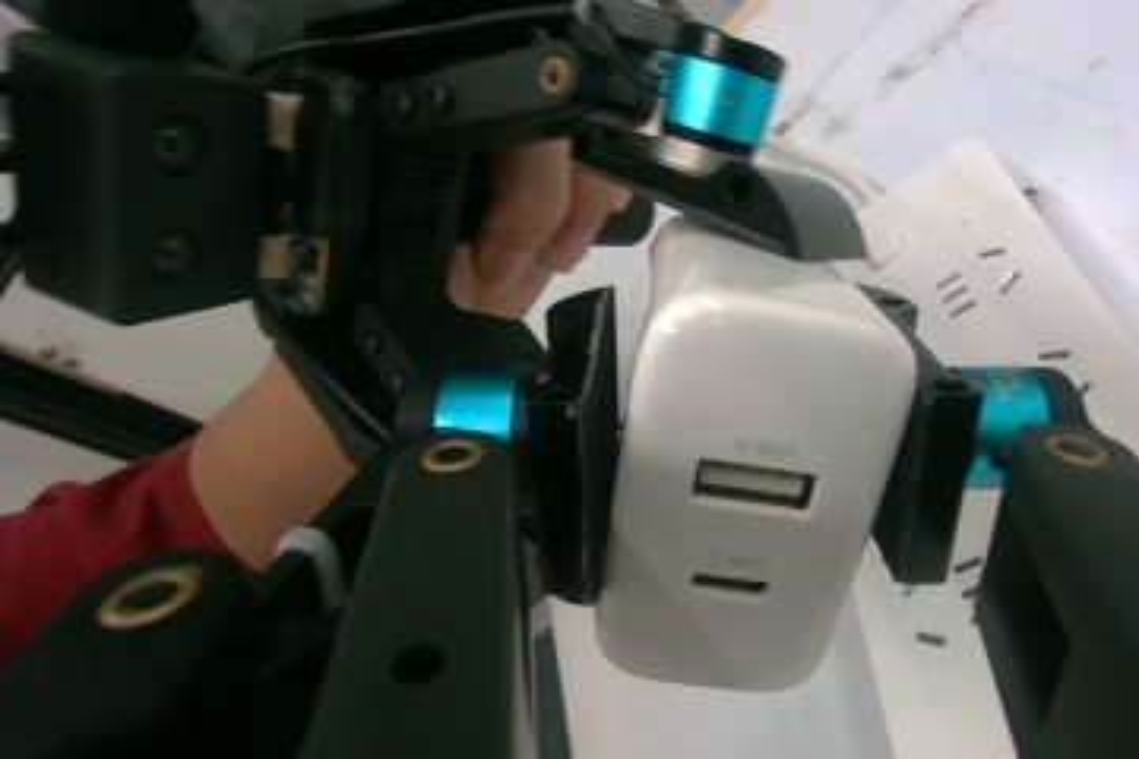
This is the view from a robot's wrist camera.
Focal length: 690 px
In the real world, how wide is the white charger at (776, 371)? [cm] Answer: ~3.3 centimetres.
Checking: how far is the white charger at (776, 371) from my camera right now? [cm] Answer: ~8.2 centimetres.
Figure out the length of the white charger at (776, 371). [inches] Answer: ~2.4 inches.
